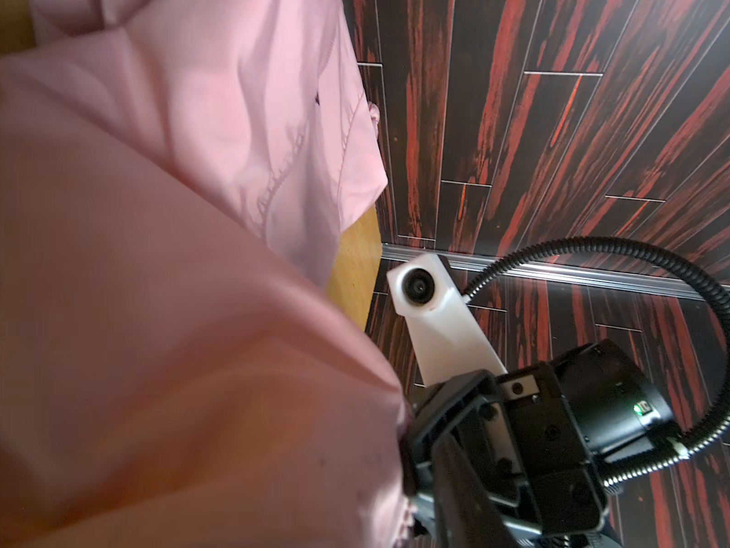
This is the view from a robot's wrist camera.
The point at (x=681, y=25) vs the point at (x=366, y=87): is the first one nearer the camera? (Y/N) Y
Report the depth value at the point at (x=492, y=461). approximately 14.0 centimeters
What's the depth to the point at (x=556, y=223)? approximately 69.8 centimeters
